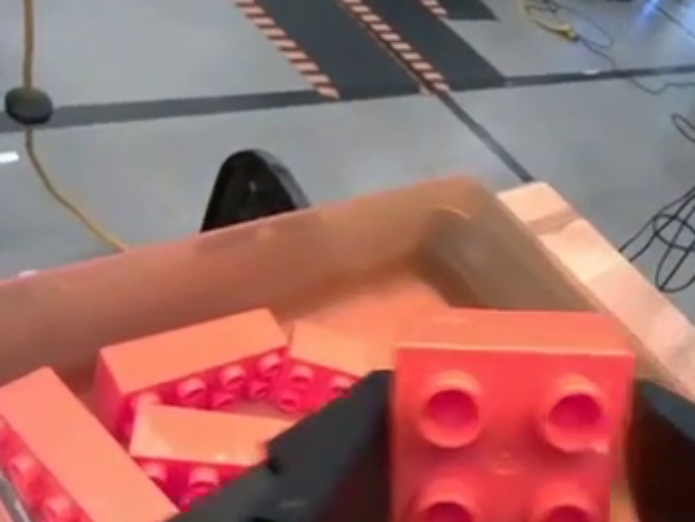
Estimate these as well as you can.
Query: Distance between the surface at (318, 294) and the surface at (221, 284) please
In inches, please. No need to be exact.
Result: about 2 in
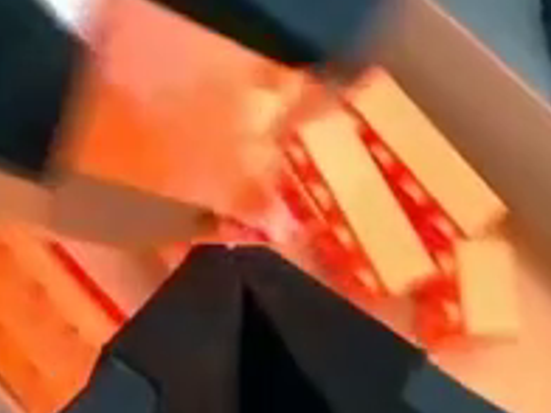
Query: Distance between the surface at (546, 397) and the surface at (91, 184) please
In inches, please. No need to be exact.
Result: about 10 in
